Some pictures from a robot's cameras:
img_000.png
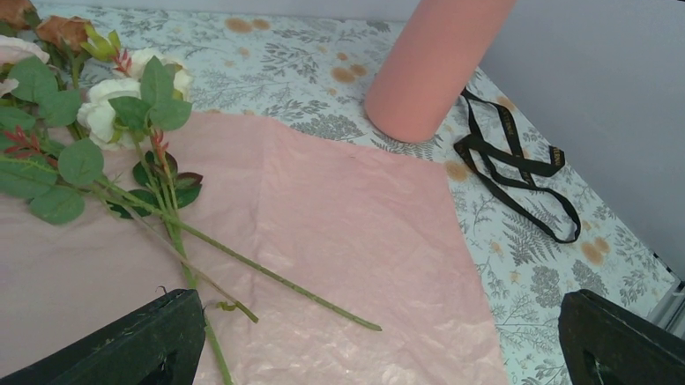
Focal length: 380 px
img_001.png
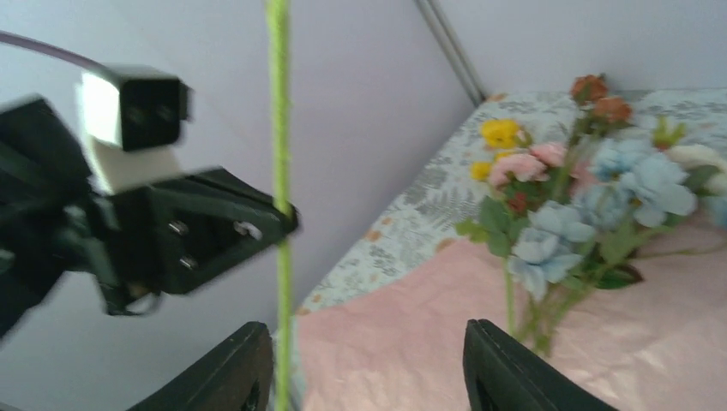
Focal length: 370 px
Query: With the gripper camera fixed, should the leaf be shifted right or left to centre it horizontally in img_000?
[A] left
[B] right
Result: B
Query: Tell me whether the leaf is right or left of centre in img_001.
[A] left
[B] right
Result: B
